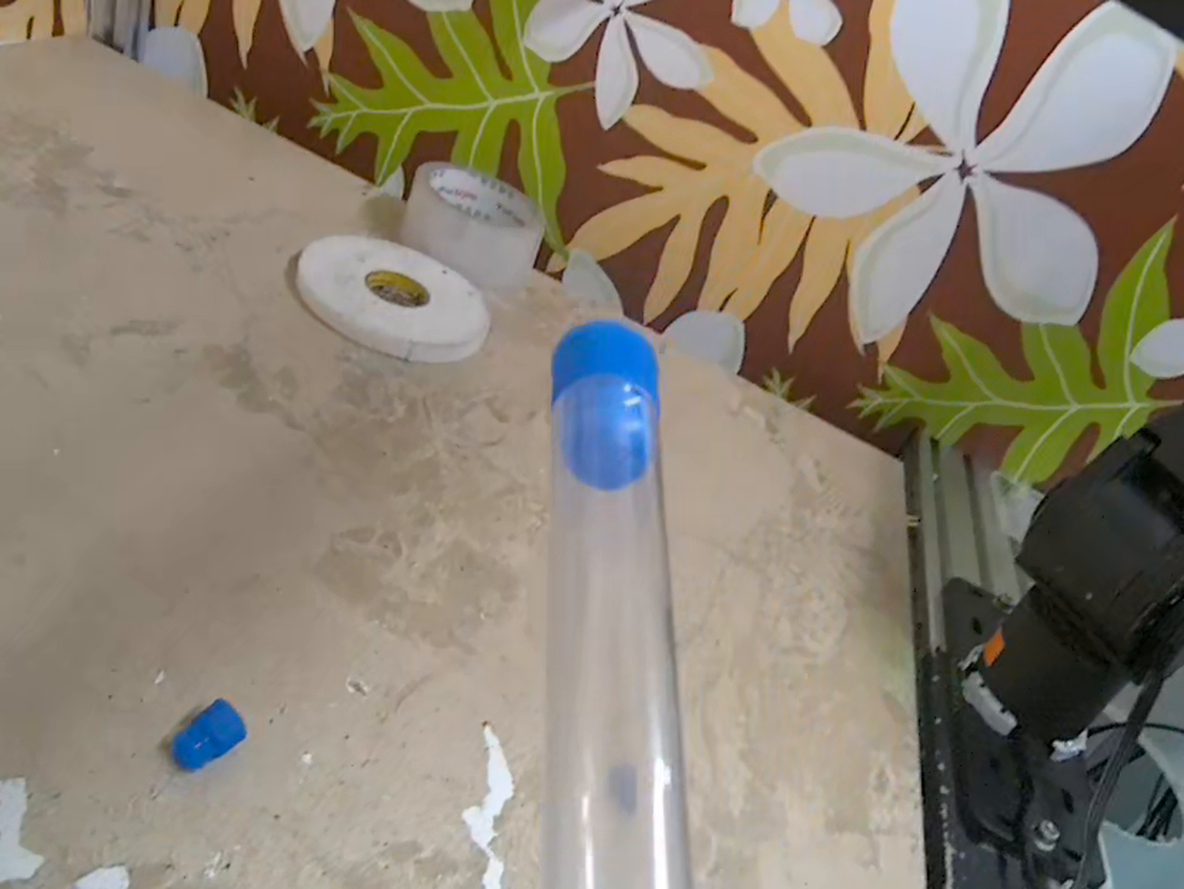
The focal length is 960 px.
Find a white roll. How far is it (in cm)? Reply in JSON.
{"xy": [377, 290], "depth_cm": 60.7}
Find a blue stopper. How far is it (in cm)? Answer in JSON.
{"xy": [605, 361], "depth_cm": 13.4}
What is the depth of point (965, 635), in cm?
55.8
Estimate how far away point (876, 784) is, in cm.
45.5
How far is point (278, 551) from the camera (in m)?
0.412
